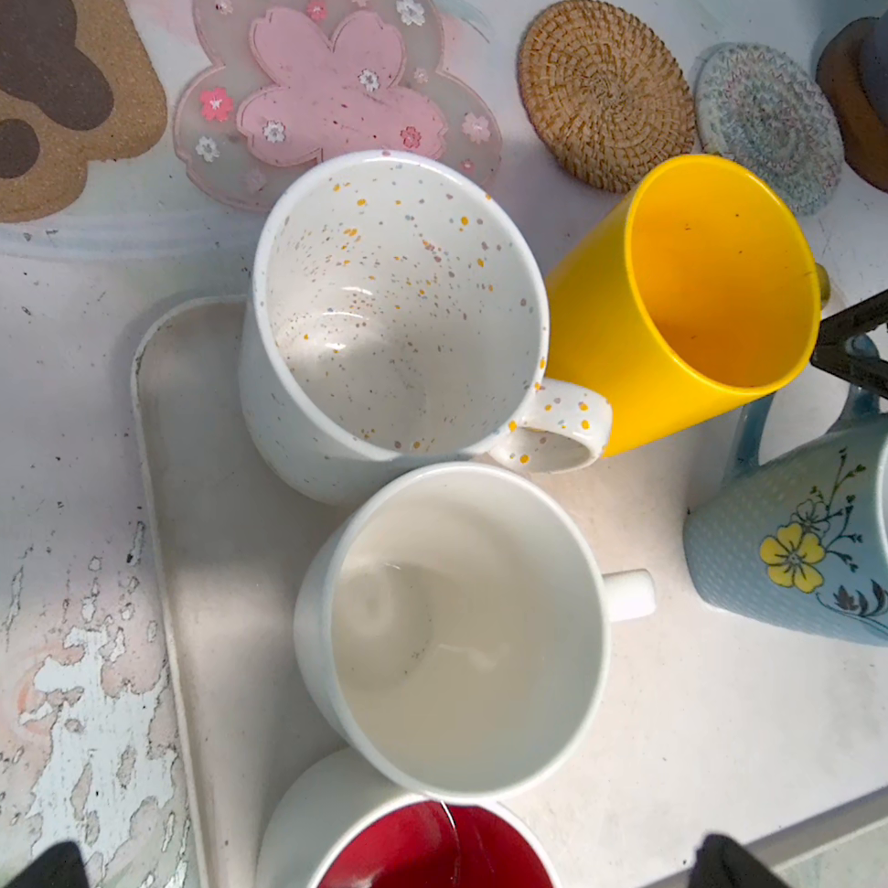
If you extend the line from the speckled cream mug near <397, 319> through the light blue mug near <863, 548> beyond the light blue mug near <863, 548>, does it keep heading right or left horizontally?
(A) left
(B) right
(B) right
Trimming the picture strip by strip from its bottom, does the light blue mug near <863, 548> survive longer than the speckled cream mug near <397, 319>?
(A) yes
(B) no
(B) no
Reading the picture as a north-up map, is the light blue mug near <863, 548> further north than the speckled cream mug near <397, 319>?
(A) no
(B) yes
(A) no
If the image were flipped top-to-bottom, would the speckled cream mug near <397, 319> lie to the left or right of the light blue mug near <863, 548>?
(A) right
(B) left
(B) left
